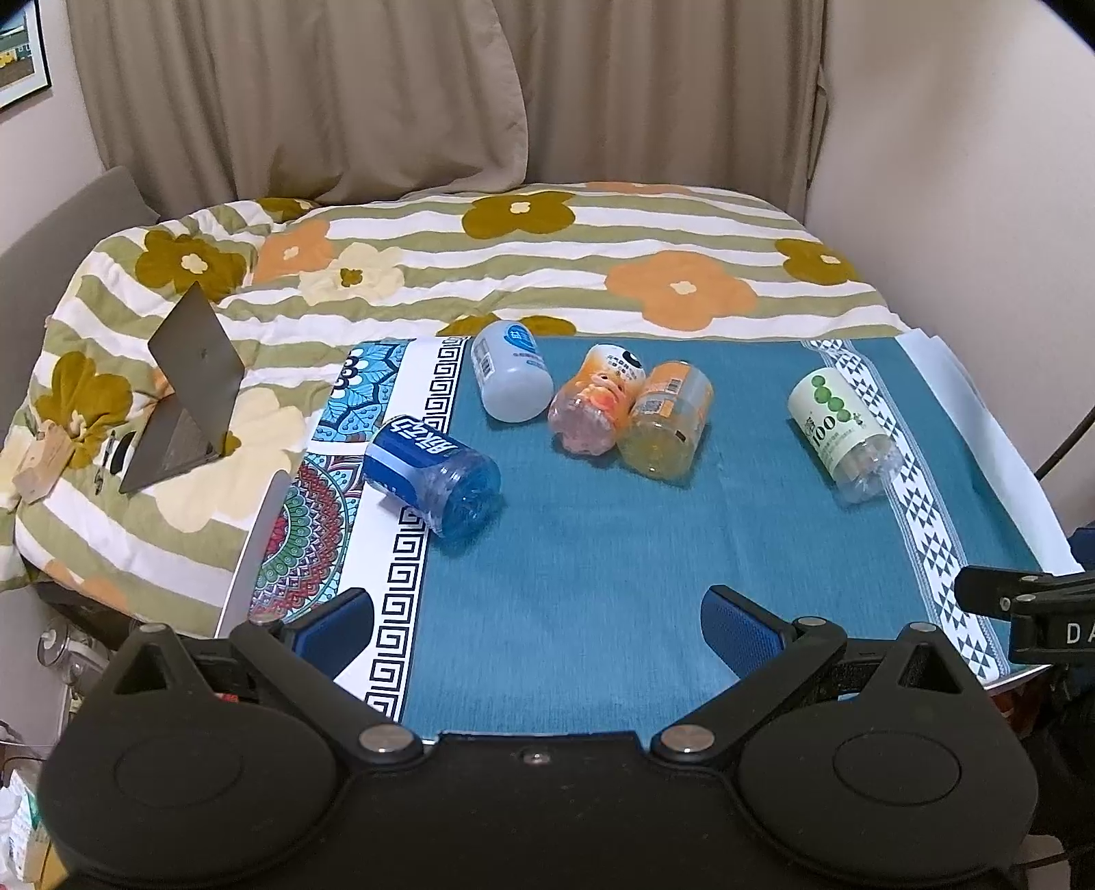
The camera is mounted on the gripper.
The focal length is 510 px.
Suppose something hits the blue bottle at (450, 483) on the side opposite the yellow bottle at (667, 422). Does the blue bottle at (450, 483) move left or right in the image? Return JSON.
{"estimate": "right"}
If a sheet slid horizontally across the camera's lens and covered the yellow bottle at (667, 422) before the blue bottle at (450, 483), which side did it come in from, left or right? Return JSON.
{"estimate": "right"}
